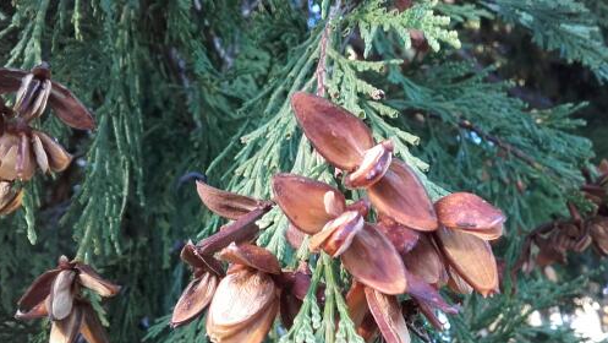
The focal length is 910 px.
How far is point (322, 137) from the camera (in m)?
0.181
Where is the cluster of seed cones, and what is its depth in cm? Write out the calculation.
Position in the image: (341, 230)
Edges: (177, 301), (498, 211)
Span in pixels = √((498 − 177)² + (301 − 211)²) = 333 px
Real span ≈ 6.6 cm
Distance = focal length × real span ÷ span in pixels = 910 × 6.6 ÷ 333 = 18.0 cm
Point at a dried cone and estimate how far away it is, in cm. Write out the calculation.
Position in the image: (365, 162)
Edges: (294, 94), (434, 228)
Span in pixels = √((434 − 294)² + (228 − 94)²) = 194 px
Real span ≈ 3.8 cm
Distance = focal length × real span ÷ span in pixels = 910 × 3.8 ÷ 194 = 17.8 cm
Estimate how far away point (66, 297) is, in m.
0.222
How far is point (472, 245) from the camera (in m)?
0.183
